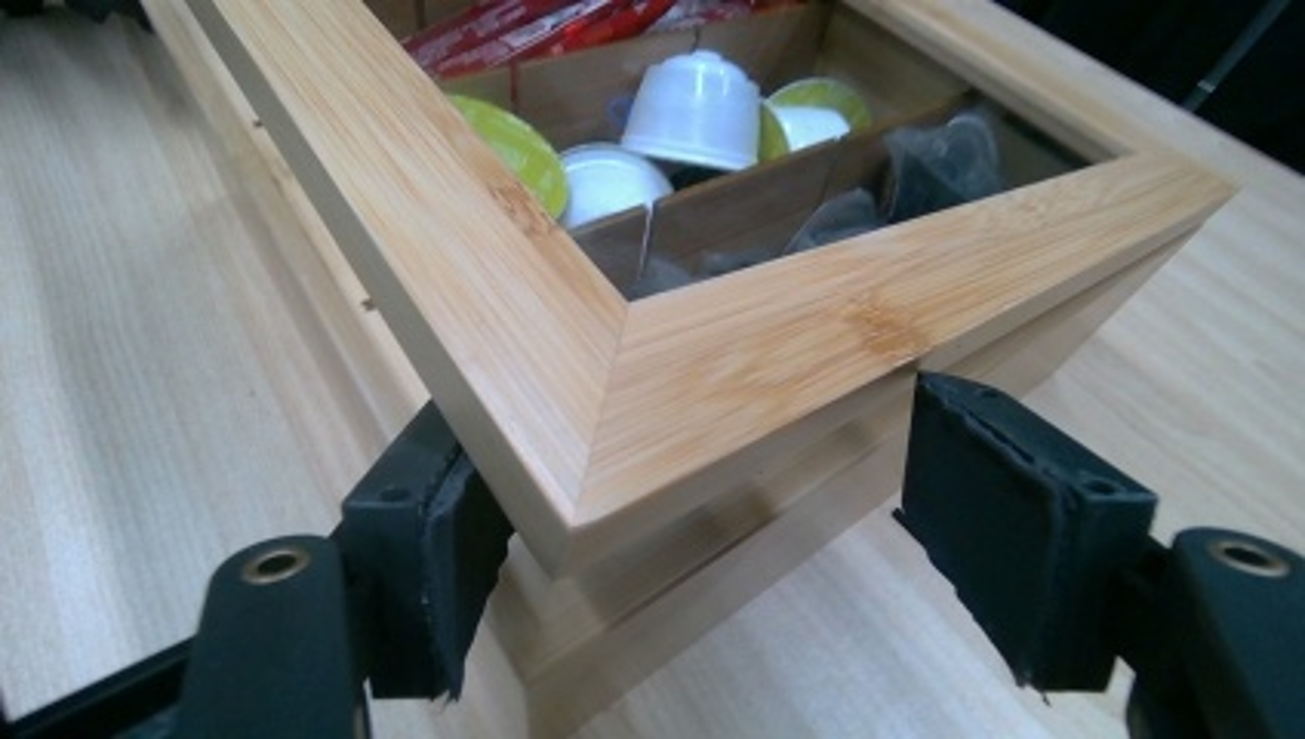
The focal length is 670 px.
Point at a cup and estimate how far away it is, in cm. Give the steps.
Location: (694, 112)
Edges: (636, 97), (757, 118)
Apparent size = sqrt((757 - 636)**2 + (118 - 97)**2) = 123 px
Physical size ~ 3.9 cm
Depth = focal length * physical size / apparent size = 670 * 3.9 / 123 = 21.2 cm
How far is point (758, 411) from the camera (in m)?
0.078
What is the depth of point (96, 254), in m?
0.226
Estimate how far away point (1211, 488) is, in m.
0.232
